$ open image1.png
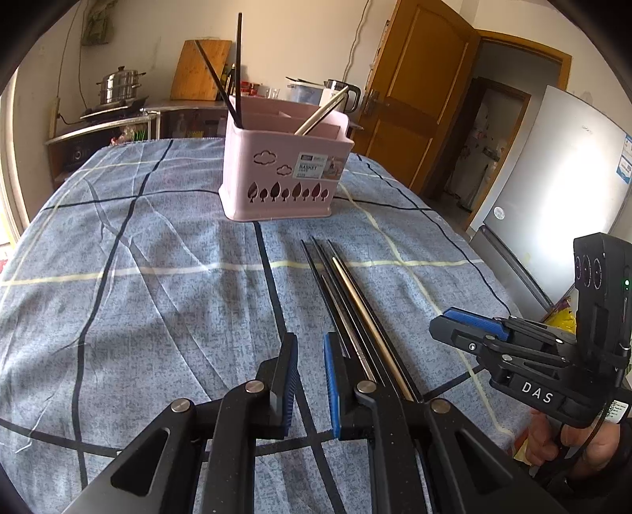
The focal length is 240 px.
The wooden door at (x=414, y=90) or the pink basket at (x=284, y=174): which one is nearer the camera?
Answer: The pink basket
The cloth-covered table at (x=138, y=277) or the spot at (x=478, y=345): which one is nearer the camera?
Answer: The spot at (x=478, y=345)
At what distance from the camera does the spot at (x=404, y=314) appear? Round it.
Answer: 9 inches
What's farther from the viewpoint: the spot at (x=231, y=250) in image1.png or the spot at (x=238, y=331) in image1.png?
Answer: The spot at (x=231, y=250) in image1.png
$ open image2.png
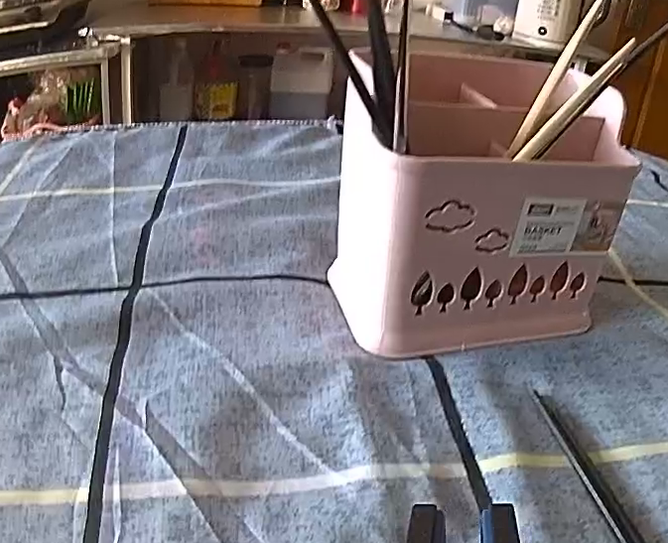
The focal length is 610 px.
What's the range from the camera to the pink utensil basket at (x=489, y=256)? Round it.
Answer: 12 inches
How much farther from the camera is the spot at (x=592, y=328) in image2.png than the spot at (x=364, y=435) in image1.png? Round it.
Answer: 11 inches
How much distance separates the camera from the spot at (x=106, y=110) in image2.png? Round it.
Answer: 48 inches
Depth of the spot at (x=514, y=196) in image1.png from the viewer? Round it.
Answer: 27 inches
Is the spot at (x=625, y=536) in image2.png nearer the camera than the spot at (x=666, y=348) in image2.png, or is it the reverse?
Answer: The spot at (x=625, y=536) in image2.png
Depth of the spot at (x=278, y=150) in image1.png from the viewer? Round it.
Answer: 9 inches
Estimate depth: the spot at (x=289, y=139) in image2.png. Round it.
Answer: 23 inches
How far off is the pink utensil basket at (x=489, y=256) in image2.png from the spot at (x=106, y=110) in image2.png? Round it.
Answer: 45 inches
